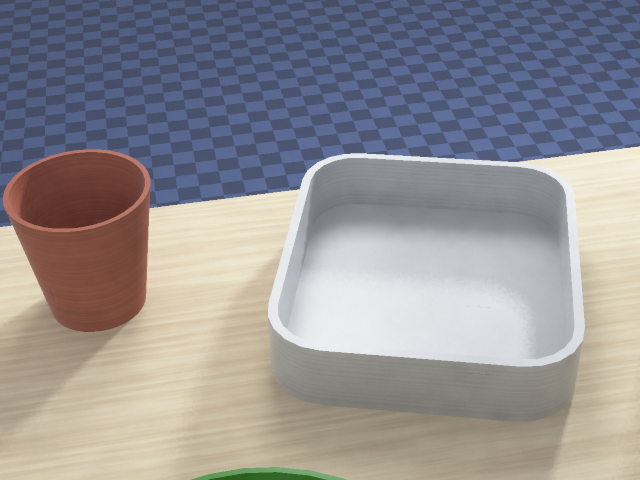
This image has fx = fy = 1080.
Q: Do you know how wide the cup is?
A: 70 mm
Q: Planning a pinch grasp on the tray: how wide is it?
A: 168 mm
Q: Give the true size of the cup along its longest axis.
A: 106 mm
